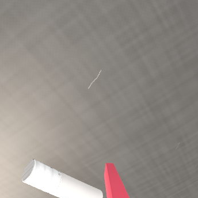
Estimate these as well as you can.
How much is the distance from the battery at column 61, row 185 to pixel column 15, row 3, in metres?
The real-world distance between the battery at column 61, row 185 and pixel column 15, row 3 is approximately 0.094 metres.
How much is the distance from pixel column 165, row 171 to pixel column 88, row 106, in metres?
The real-world distance between pixel column 165, row 171 and pixel column 88, row 106 is approximately 0.074 metres.
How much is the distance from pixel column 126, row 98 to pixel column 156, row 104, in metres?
The real-world distance between pixel column 126, row 98 and pixel column 156, row 104 is approximately 0.017 metres.
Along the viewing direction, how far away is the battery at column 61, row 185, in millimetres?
Relative to the camera, the battery at column 61, row 185 sits at a depth of 114 millimetres.
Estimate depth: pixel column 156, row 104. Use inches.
The estimated depth of pixel column 156, row 104 from the camera is 4.3 inches.
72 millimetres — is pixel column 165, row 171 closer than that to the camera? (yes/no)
No.
